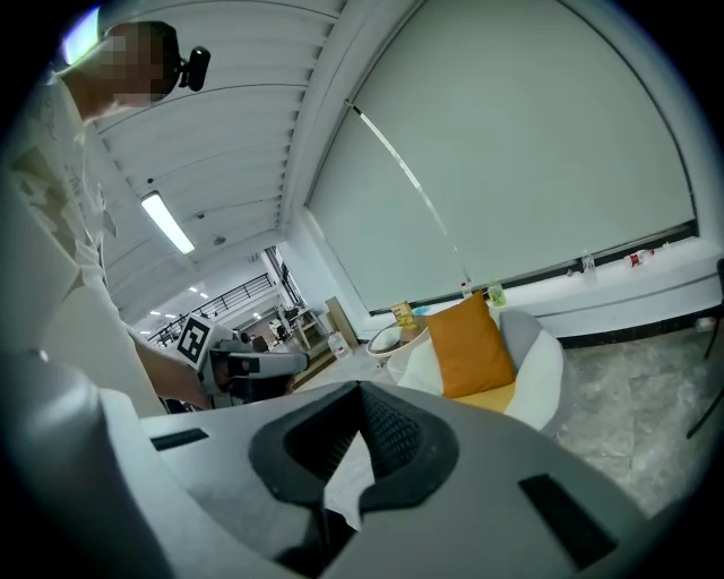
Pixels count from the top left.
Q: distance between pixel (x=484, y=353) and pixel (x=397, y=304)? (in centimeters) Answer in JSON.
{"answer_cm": 72}
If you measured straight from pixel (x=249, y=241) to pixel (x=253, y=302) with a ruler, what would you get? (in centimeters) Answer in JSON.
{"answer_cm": 338}
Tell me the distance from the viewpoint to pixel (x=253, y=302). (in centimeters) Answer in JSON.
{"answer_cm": 553}
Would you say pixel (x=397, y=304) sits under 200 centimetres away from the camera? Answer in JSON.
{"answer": true}
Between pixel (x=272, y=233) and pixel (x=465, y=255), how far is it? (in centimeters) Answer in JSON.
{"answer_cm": 345}
